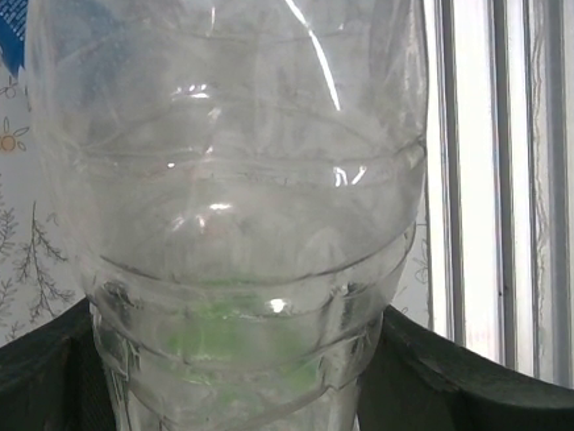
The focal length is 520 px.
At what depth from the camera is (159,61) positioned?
285 millimetres

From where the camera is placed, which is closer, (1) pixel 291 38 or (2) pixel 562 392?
(2) pixel 562 392

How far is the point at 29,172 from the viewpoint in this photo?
1.018 feet

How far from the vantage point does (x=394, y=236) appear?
31.2 centimetres

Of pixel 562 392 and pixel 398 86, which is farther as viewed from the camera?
pixel 398 86

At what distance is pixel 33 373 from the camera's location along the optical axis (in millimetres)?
79

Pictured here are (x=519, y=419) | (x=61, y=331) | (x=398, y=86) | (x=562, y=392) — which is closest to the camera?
(x=519, y=419)

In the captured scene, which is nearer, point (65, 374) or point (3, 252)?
point (65, 374)

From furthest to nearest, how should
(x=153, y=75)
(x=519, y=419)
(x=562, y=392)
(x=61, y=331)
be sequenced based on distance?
(x=153, y=75) > (x=61, y=331) > (x=562, y=392) > (x=519, y=419)

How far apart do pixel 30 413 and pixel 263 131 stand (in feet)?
0.768

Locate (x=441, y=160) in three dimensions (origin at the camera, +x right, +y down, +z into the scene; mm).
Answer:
(90, -32, 315)

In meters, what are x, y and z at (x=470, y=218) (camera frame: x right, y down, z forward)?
(0.108, 0.002, 0.316)

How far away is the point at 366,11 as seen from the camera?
0.989ft

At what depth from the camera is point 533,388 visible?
0.078 metres

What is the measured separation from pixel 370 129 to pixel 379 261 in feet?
0.254

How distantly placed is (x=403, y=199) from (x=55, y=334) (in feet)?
0.804

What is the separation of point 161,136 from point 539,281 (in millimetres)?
236

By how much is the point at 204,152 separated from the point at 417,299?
154 mm

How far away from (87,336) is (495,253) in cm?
27.0

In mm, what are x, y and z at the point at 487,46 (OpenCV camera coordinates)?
(116, -98, 313)

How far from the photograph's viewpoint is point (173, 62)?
28.6 cm

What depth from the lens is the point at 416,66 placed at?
1.012 ft

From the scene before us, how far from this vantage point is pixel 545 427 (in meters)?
0.049
